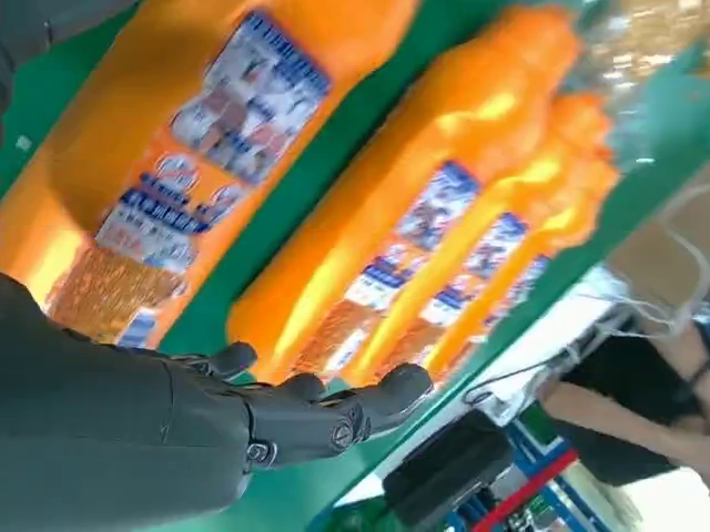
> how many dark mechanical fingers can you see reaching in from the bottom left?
at least two
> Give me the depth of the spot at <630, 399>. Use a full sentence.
The spot at <630, 399> appears at a camera distance of 1129 millimeters.
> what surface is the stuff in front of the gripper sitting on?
It's all on a flat green surface.
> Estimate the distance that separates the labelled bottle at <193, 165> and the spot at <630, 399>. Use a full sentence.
The estimated distance from the spot at <630, 399> to the labelled bottle at <193, 165> is 1226 millimeters.
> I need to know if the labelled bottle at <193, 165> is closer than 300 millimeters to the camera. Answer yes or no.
yes
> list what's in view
orange bottles with labels, dark robot hand, clear plastic item, white cable, person's arm, black object
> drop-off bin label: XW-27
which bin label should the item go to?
It should go to the bin labelled XW-27.
